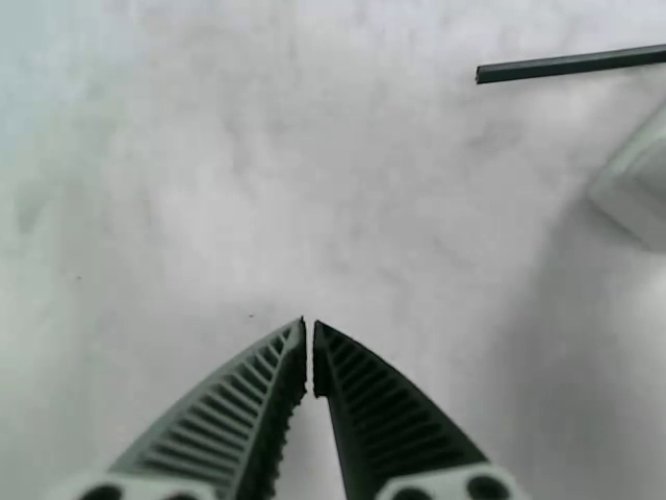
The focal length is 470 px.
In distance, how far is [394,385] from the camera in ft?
0.32

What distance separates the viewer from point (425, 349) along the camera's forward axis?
0.457 ft

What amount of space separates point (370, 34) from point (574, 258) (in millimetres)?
97

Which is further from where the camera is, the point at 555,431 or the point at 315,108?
the point at 315,108

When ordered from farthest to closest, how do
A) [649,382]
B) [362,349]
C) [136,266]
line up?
1. [136,266]
2. [649,382]
3. [362,349]

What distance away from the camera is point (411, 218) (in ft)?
0.48

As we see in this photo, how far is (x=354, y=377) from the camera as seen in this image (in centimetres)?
10.0

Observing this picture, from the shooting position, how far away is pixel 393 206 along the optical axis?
14.8 cm

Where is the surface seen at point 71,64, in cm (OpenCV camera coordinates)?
(-9.6, -6.9, 17.3)

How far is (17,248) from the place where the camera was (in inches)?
6.45

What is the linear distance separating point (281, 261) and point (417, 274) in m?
0.04

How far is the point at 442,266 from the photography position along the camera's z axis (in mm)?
143

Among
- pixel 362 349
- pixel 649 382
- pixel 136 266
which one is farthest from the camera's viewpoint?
pixel 136 266

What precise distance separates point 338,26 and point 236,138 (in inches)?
2.02

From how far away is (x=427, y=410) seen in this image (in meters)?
0.09

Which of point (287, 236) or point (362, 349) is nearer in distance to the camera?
point (362, 349)

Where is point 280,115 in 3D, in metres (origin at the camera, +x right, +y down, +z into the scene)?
(-0.018, -0.046, 0.158)

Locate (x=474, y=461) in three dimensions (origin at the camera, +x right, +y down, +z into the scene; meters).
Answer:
(0.023, 0.034, 0.077)

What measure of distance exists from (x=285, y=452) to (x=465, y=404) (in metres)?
0.05

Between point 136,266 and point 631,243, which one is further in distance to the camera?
point 136,266

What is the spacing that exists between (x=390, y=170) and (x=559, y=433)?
90 millimetres

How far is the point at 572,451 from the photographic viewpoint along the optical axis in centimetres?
13.0

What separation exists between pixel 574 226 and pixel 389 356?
0.07 meters
